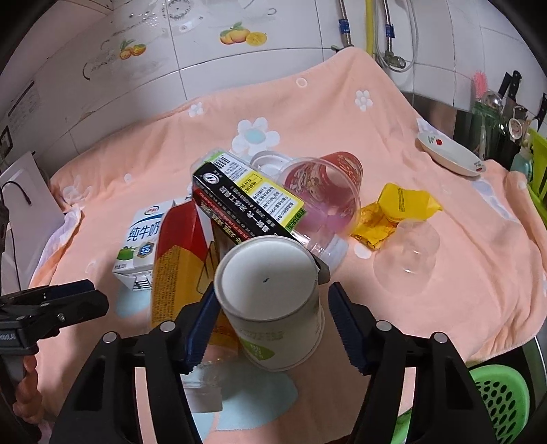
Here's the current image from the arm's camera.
The distance between the camera and the surface at (x=336, y=374) comes out to 12.5 cm.
The surface at (x=166, y=271) sits 13.6 cm from the camera.
The distance of the surface at (x=407, y=178) from the surface at (x=249, y=175) is about 25.9 cm.
Subtracting the depth of the surface at (x=164, y=300) from that of the surface at (x=427, y=176) gives 14.8 cm.
